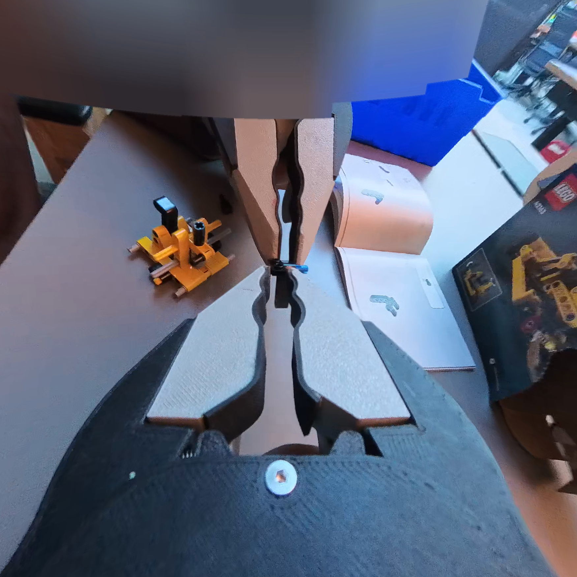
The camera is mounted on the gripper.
[request] Estimate how far from the lens pixel (539, 2) is.
[reply] 39 inches or so.
[request] Pixel (505, 30) — depth?
[reply] Maybe 43 inches.
[request] how far away is pixel (505, 30) from pixel (19, 528)
[reply] Estimated: 69 inches.
